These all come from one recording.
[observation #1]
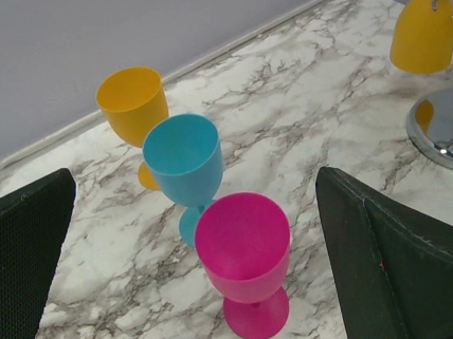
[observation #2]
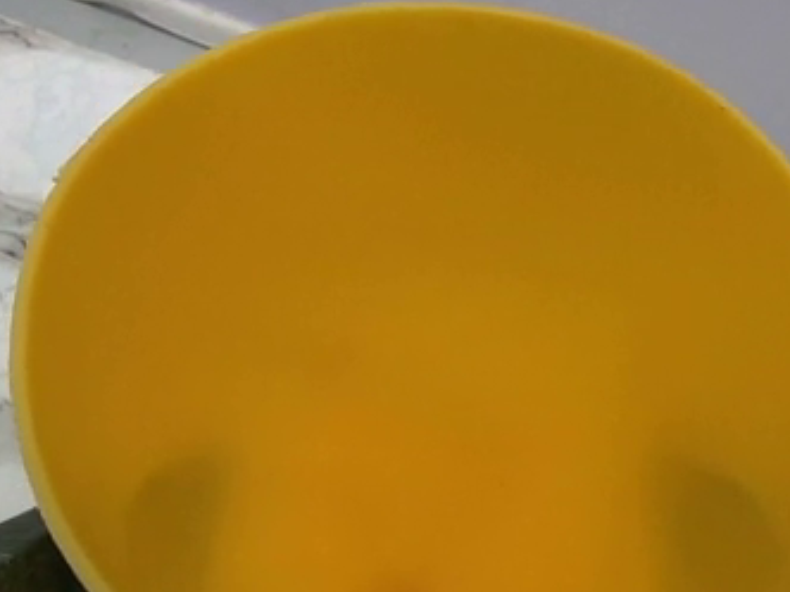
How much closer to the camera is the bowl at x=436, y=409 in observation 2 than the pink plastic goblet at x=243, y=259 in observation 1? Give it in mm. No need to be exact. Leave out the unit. 265
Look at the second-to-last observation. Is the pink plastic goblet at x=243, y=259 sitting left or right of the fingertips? right
